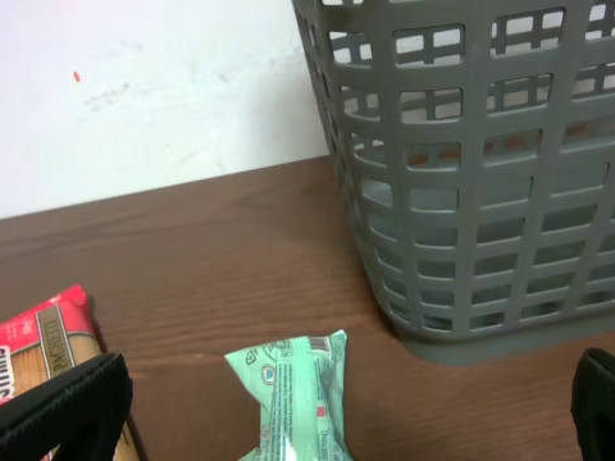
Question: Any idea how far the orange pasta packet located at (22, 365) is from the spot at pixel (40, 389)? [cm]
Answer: Roughly 29.1cm.

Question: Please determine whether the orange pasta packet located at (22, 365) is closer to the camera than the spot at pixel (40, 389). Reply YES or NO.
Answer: NO

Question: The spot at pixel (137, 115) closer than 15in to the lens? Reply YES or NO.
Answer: NO

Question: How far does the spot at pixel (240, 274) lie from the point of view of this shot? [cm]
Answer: Roughly 40.5cm from the viewpoint.

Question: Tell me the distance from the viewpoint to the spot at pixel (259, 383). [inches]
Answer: Depth: 10.4in.

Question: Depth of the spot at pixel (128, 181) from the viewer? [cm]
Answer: Roughly 60.6cm.

